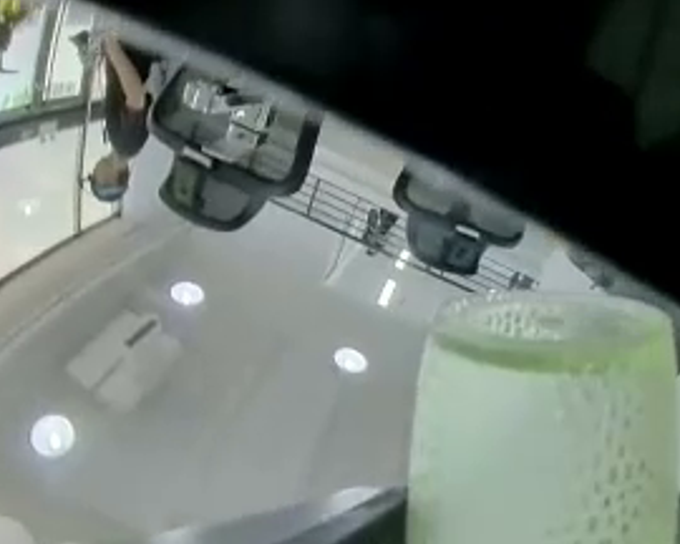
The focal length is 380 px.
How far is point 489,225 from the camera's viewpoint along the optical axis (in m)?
1.281

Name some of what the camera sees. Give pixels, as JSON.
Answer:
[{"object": "cup", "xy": [547, 512]}]

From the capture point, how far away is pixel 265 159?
1071 millimetres

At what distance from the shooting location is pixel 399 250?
6.949 m

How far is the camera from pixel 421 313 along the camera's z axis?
7397 millimetres
